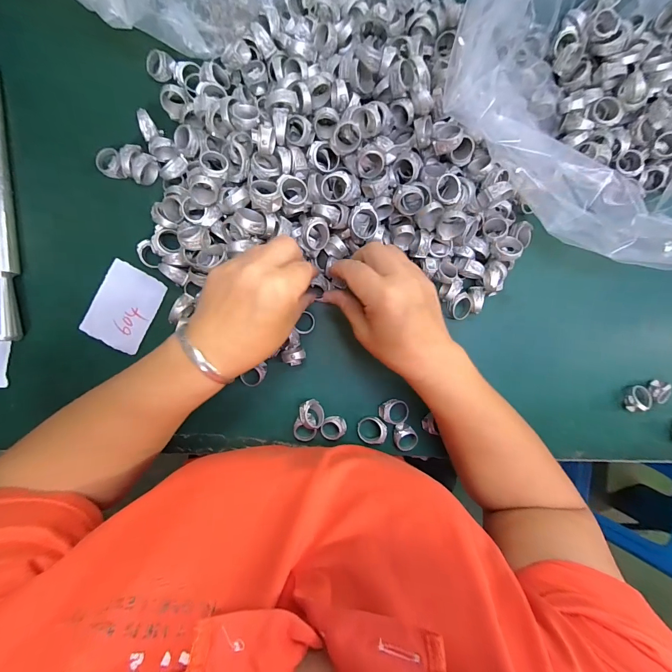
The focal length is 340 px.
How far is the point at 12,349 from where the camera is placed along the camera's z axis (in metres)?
0.328

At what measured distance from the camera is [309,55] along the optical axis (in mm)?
290

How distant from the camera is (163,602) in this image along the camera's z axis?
163 mm

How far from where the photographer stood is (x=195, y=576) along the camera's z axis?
177mm

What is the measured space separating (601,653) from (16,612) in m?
0.276

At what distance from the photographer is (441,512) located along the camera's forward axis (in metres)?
0.239

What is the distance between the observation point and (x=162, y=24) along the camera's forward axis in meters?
0.270

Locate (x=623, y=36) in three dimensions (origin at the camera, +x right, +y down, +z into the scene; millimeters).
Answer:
(272, -283, 319)

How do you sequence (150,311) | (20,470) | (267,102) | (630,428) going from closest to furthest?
(20,470)
(267,102)
(150,311)
(630,428)

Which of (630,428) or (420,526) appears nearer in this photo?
(420,526)

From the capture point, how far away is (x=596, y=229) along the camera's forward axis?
0.317 metres

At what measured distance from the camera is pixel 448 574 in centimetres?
19.6

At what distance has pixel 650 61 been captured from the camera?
1.053 feet

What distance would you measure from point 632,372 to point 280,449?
39.8 centimetres

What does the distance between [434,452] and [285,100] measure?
361mm

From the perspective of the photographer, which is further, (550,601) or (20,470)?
(20,470)

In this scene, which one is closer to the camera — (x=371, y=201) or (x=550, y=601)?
(x=550, y=601)

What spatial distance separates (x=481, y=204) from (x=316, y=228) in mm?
152

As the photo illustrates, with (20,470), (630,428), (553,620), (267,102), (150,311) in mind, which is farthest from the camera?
(630,428)

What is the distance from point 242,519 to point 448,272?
27.4 cm

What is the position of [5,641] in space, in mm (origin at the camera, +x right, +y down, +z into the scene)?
(-134, 124, 137)

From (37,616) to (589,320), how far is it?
491mm

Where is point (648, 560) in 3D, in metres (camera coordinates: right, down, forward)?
(0.692, 0.498, 0.750)
